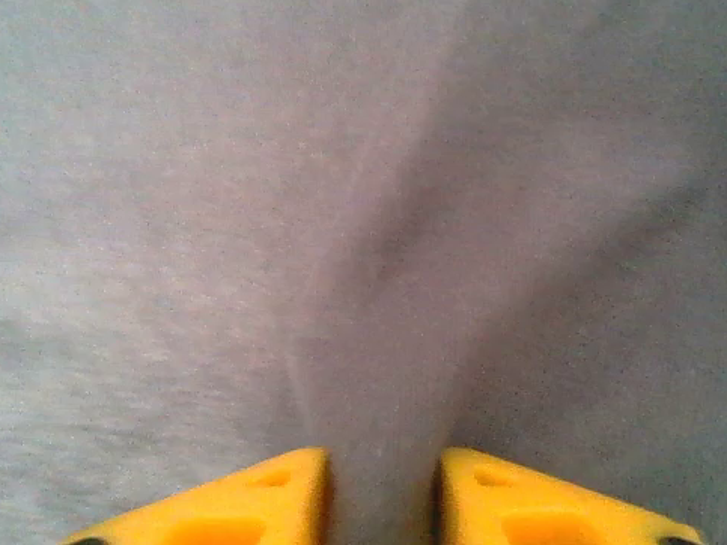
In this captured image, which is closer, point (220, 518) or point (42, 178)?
point (220, 518)

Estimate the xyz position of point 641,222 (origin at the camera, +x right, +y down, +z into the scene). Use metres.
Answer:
(0.047, -0.009, 0.098)

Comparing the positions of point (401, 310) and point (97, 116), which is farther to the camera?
point (97, 116)

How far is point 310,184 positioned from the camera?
11.3 cm

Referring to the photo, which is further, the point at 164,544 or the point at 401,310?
the point at 401,310

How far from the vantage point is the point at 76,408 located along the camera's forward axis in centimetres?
14.1

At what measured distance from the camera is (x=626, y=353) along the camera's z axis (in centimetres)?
10.2

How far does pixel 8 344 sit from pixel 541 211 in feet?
0.409

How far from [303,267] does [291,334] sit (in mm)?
14

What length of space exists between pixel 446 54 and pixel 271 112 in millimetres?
36

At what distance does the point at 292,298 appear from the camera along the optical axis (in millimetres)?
115

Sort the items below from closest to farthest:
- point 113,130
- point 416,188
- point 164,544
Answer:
1. point 164,544
2. point 416,188
3. point 113,130

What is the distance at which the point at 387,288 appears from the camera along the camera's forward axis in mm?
106

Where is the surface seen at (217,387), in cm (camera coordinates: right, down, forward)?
(-3.1, 2.5, 12.9)

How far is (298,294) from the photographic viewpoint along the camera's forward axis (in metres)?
0.114

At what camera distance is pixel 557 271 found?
0.100m

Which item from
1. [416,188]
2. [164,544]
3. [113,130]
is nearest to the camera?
[164,544]

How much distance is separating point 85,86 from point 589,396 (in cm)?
11.9

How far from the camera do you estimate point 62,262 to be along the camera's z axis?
135 millimetres

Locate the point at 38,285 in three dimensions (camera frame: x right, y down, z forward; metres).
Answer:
(-0.075, 0.003, 0.138)

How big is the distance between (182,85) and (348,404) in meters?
0.072

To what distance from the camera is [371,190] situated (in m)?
0.107

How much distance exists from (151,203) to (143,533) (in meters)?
0.077
